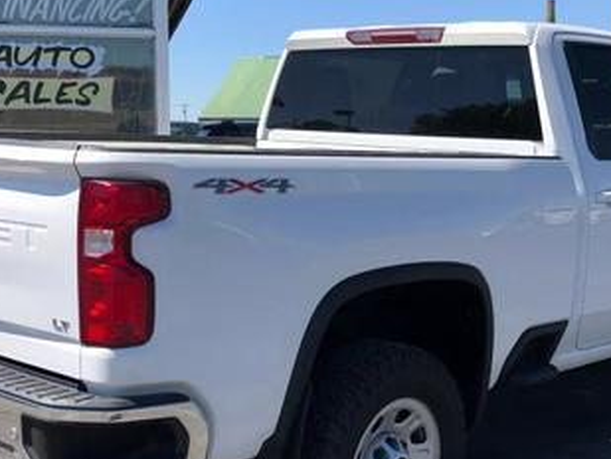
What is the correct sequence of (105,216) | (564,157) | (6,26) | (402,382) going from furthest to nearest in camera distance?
1. (6,26)
2. (564,157)
3. (402,382)
4. (105,216)

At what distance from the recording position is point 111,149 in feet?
9.61

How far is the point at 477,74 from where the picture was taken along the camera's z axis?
483cm

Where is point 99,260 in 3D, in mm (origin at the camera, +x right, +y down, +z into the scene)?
(-550, 83, 2889)

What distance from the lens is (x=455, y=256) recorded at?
379 centimetres

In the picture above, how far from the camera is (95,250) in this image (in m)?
2.89

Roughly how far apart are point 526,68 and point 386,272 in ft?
5.12

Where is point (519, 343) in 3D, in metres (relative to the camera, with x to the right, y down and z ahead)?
(0.85, 0.45, 4.23)

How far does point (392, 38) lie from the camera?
5143 mm

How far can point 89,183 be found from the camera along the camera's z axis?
288 cm

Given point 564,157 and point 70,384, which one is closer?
point 70,384

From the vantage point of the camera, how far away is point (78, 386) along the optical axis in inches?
117

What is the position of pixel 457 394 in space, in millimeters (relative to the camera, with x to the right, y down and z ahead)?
(571, 619, 3969)

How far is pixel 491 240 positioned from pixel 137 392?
5.20ft

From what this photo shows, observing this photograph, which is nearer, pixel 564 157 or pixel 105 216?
pixel 105 216

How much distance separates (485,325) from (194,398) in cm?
142

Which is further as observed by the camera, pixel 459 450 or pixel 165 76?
pixel 165 76

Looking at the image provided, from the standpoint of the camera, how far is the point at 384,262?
139 inches

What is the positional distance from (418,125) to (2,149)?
238 cm

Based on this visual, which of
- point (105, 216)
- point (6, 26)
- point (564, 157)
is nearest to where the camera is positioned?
point (105, 216)

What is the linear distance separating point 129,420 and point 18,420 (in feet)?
1.10

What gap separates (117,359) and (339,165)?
95 cm

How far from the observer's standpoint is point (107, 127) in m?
9.38
